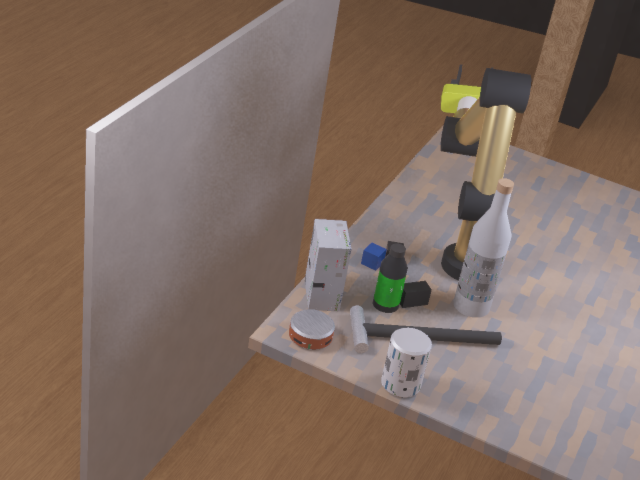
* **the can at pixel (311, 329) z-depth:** 2.07 metres
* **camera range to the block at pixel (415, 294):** 2.21 metres
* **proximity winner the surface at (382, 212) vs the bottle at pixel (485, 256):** the bottle at pixel (485, 256)
